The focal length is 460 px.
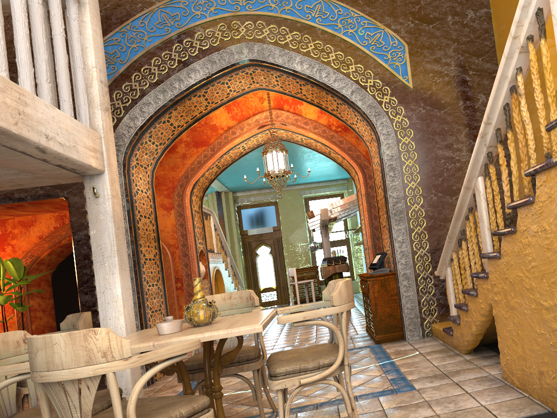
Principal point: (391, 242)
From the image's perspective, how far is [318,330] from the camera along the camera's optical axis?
9.35 meters

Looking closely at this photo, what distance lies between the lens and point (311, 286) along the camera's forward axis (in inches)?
468

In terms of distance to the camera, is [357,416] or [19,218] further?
[19,218]

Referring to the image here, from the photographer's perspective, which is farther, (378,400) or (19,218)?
(19,218)

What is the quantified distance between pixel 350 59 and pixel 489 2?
245 centimetres

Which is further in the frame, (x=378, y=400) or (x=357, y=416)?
(x=378, y=400)

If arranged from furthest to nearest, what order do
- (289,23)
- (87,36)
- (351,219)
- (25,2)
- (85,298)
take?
1. (351,219)
2. (289,23)
3. (85,298)
4. (87,36)
5. (25,2)

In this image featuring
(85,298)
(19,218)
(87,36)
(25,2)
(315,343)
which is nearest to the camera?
(25,2)

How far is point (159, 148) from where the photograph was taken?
23.9 ft

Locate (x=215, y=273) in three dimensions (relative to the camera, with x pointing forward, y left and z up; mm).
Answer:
(11696, 4406, -789)

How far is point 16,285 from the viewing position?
8.53 metres

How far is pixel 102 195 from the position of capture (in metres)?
4.39

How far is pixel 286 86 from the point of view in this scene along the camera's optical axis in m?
7.47

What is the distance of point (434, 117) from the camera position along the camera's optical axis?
7141 mm

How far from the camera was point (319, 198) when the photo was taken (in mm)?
17852

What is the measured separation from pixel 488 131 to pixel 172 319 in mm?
2860

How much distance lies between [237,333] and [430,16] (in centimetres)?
618

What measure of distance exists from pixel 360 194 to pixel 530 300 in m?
7.31

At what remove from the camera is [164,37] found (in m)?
6.56

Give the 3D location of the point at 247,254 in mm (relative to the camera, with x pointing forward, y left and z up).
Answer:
(17382, 5336, -458)

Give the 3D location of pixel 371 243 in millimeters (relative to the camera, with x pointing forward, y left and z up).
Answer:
(10031, 410, -29)

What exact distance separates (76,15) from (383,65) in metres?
3.97

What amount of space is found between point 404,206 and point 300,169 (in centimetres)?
882
